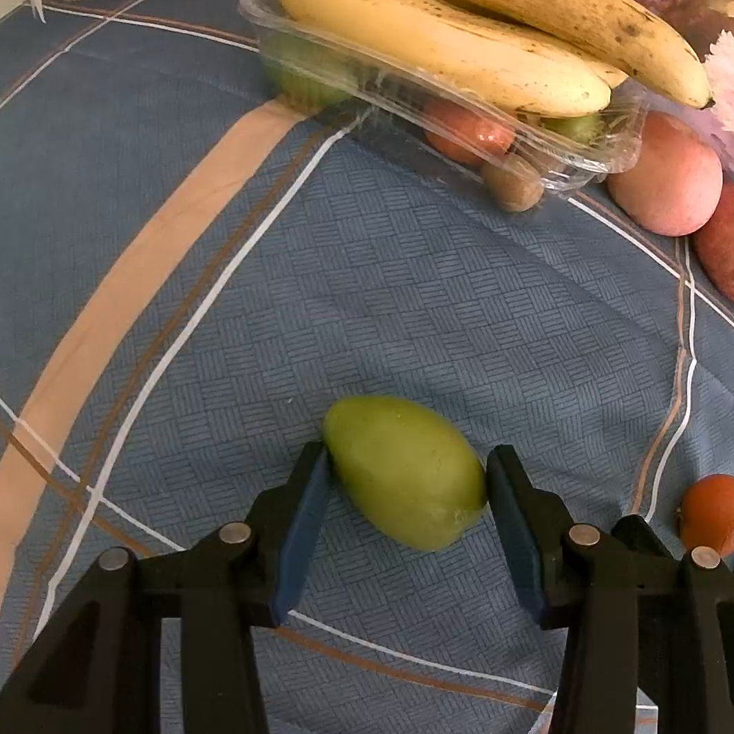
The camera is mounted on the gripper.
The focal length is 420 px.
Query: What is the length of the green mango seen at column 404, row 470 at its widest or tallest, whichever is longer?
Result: 2.0 in
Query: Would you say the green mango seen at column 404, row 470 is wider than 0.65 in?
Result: yes
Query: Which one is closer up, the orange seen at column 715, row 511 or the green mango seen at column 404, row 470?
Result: the green mango
